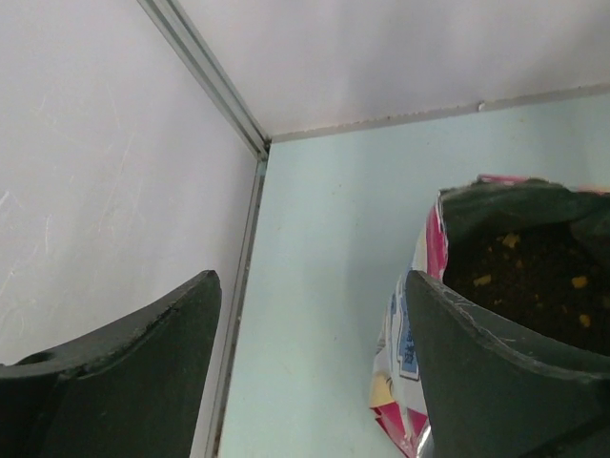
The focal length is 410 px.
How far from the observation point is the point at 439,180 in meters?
0.581

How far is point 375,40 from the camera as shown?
0.553 metres

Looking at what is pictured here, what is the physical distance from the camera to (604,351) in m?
0.323

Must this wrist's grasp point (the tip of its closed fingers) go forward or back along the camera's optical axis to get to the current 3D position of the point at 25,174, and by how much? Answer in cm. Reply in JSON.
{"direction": "forward", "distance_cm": 21.1}

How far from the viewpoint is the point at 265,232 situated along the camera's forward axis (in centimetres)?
64.9

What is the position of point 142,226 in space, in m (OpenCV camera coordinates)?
(-0.191, -0.003, 0.487)

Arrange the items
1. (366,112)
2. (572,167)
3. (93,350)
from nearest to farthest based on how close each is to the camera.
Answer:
(93,350) → (572,167) → (366,112)

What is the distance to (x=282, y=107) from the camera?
2.239ft

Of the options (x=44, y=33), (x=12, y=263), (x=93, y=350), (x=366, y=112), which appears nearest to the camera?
(x=93, y=350)

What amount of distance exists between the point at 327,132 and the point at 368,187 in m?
0.144

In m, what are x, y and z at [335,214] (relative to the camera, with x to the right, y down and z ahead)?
(0.047, -0.022, 0.617)

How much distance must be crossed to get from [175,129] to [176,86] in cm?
6.1

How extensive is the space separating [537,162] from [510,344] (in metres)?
0.547

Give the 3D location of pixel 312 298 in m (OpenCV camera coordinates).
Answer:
(0.010, 0.096, 0.568)

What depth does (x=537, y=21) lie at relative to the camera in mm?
502

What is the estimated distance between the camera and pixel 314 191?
652 millimetres

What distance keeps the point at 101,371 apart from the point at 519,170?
0.585 metres

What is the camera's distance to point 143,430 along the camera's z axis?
0.286ft

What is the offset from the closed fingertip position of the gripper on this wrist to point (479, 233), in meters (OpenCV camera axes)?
(0.161, -0.014, 0.226)

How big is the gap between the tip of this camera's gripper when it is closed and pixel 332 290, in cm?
42.0

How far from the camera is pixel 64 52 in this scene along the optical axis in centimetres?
40.3

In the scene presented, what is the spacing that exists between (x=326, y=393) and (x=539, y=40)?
0.529 m

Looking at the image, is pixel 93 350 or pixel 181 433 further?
pixel 181 433

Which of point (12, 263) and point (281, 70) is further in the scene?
point (281, 70)

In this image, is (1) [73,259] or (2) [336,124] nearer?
(1) [73,259]

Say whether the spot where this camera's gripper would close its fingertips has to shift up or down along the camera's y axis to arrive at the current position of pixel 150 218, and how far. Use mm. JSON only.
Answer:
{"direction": "up", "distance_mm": 30}

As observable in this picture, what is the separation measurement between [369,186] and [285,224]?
14.2 cm
